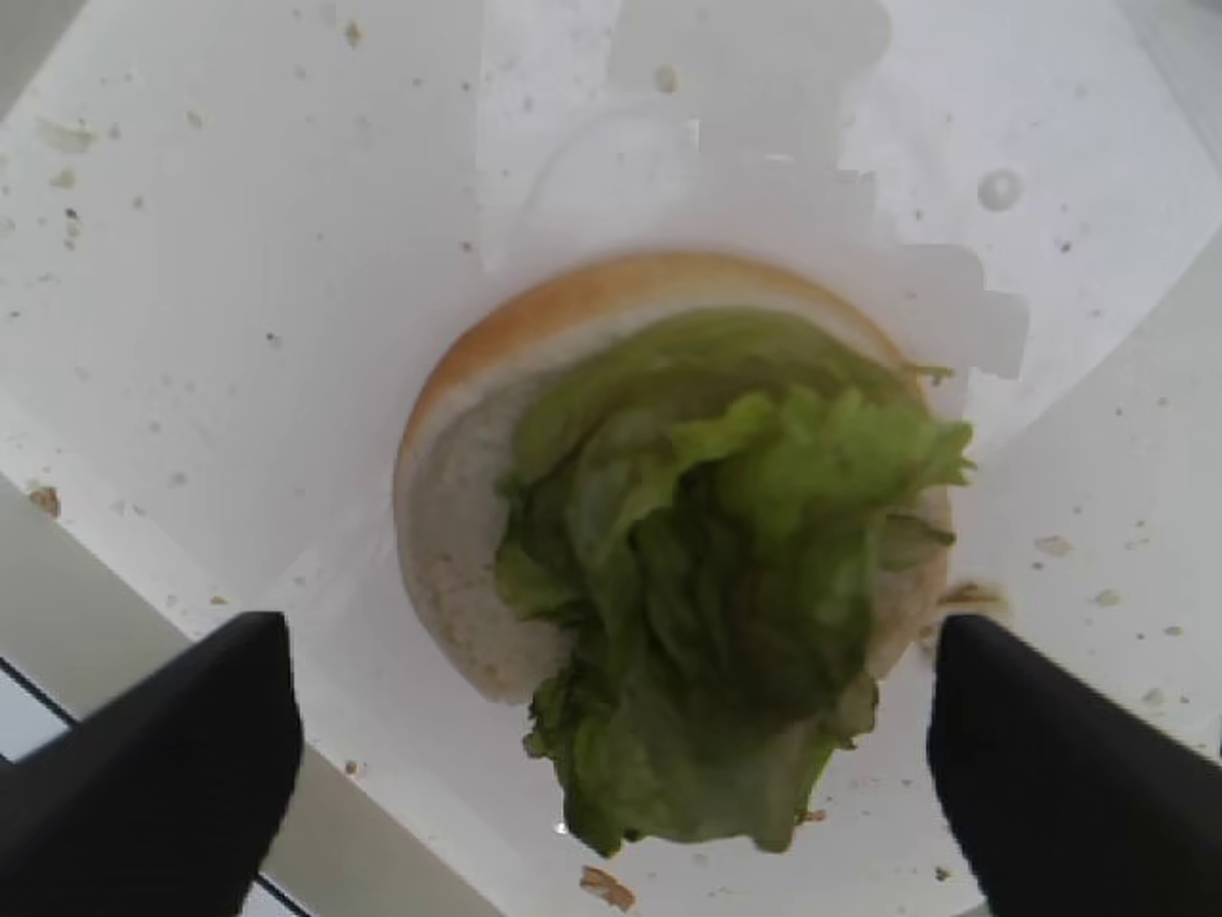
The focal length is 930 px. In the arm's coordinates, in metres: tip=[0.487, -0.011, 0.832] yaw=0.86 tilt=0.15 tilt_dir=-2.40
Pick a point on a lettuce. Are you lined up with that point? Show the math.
Lettuce: at (715, 482)
Spot straight below the gripper: (620, 664)
Gap right in the image ~ 0.011 m
Gap up in the image ~ 0.025 m
Image right, in the arm's axes = (cos(yaw), sin(yaw)) = (cos(0.86), sin(0.86)) = (0.652, 0.758)
Image up, in the arm's axes = (-sin(yaw), cos(yaw)) = (-0.758, 0.652)
Move = gap right * image right + gap up * image up = 0.011 * (0.652, 0.758) + 0.025 * (-0.758, 0.652) = (-0.012, 0.025) m
New position = tip + move = (0.487, -0.011) + (-0.012, 0.025) = (0.475, 0.014) m
Distance to move = sqrt((-0.012)**2 + 0.025**2) = 0.028 m
Lined up (within 0.02 m)? 0.028 >= 0.02, so no
